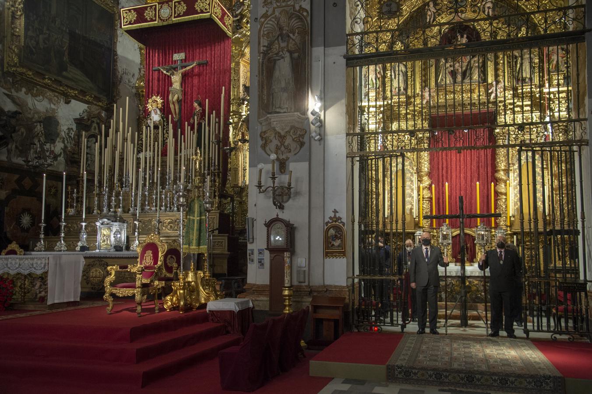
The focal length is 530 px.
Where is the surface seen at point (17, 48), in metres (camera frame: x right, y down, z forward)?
(-7.72, -4.12, 14.66)

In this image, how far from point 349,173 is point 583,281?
435 cm

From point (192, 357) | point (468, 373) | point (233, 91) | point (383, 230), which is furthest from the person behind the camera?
point (233, 91)

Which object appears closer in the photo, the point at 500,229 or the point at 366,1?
the point at 366,1

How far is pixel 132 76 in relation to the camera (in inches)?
762

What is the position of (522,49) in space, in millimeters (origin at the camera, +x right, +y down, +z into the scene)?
(3977, -2591, 9289)

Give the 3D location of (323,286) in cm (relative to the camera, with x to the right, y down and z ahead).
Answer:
(50, 165, 972)

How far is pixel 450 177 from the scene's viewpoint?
564 inches

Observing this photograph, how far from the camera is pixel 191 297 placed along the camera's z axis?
992 cm

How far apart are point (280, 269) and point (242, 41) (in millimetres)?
10343

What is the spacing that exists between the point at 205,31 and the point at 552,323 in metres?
14.1

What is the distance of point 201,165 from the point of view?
14352 millimetres

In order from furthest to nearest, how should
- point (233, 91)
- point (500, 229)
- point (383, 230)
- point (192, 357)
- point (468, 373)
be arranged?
point (233, 91) → point (500, 229) → point (383, 230) → point (192, 357) → point (468, 373)

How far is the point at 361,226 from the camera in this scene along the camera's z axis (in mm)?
10516

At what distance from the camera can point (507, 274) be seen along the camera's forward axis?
8953 millimetres

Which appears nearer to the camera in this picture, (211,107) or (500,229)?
(500,229)

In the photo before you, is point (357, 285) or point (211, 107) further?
point (211, 107)

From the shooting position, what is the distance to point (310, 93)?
10242 mm

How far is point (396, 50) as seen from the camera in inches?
384

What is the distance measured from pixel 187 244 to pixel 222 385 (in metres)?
4.93

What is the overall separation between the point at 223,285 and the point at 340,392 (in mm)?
6319

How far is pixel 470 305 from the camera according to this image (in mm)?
12281

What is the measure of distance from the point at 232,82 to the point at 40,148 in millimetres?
6170
